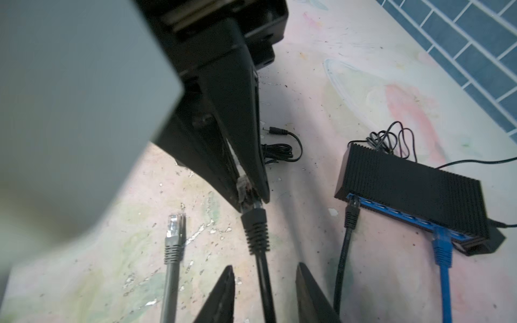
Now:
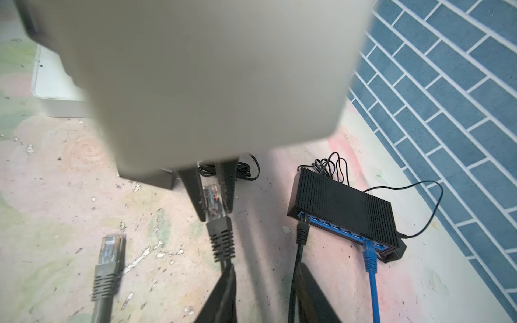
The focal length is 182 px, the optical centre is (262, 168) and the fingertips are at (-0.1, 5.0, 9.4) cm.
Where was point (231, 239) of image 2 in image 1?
[263, 232]
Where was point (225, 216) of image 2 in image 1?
[257, 208]
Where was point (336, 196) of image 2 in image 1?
[396, 175]
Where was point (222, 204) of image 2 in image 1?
[255, 195]
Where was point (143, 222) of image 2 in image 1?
[197, 203]
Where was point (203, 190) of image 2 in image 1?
[237, 183]
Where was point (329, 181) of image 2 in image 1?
[387, 157]
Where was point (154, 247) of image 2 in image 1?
[207, 224]
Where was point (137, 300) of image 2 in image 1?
[197, 267]
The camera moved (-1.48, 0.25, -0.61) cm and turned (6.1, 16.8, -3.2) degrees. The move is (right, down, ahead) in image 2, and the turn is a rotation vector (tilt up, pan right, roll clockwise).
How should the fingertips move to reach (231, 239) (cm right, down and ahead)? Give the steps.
Same point in image 1: (263, 232)
Lens distortion: small
Corrected for the turn = (263, 232) rotated by (-6.1, -16.8, 3.2) degrees = (202, 257)
Disparity in x = 202 − 231 = -29 px
Pixels from centre = 202 − 262 = -60 px
Depth = (focal length × move right − pixels from centre × move ahead) ÷ disparity = (182 × (-1.48) − (-60) × (-0.61)) ÷ (-29) = (-269.36 − 36.6) ÷ (-29) = -305.96 ÷ (-29) = 10.6 cm
Right of the camera ≈ -1.8 cm
Down from the camera ≈ 3.9 cm
Offset = (right, down, depth) − fingertips = (-1.8, 3.9, 10.6) − (-0.1, 5.0, 9.4) = (-1.7, -1.1, 1.2) cm
Is that point where the fingertips would close? no
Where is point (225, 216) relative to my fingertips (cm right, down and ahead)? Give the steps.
Same point in image 1: (257, 208)
Lens distortion: small
Corrected for the turn = (257, 208) rotated by (-6.1, -16.8, 3.2) degrees = (197, 230)
Disparity in x = 197 − 225 = -28 px
Pixels from centre = 197 − 262 = -65 px
Depth = (focal length × move right − pixels from centre × move ahead) ÷ disparity = (182 × (-1.48) − (-65) × (-0.61)) ÷ (-28) = (-269.36 − 39.65) ÷ (-28) = -309.01 ÷ (-28) = 11.0 cm
Right of the camera ≈ -2.3 cm
Down from the camera ≈ 2.7 cm
Offset = (right, down, depth) − fingertips = (-2.3, 2.7, 11.0) − (-0.1, 5.0, 9.4) = (-2.2, -2.3, 1.6) cm
Is that point where the fingertips would close? no
